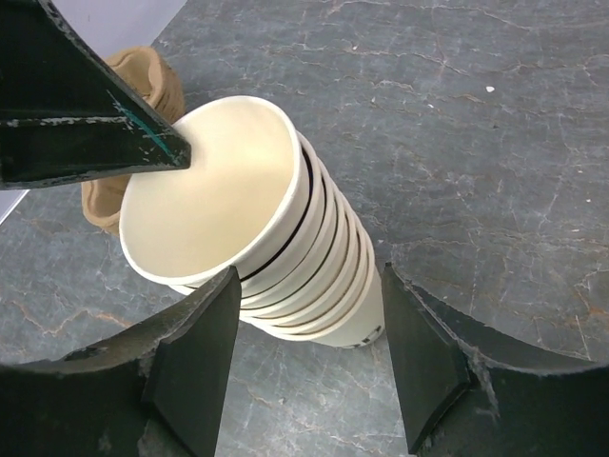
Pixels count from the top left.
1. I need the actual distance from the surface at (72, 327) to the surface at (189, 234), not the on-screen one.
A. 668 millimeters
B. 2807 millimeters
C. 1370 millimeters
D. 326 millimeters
D. 326 millimeters
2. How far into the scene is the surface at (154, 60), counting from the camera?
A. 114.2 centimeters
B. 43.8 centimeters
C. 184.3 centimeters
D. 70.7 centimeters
B. 43.8 centimeters
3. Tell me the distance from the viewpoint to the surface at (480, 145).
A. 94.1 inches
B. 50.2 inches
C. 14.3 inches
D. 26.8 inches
C. 14.3 inches
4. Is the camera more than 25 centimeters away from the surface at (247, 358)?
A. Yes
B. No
A. Yes
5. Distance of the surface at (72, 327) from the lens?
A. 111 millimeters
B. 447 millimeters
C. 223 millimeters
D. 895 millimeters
B. 447 millimeters
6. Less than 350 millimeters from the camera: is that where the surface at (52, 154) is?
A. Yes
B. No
A. Yes
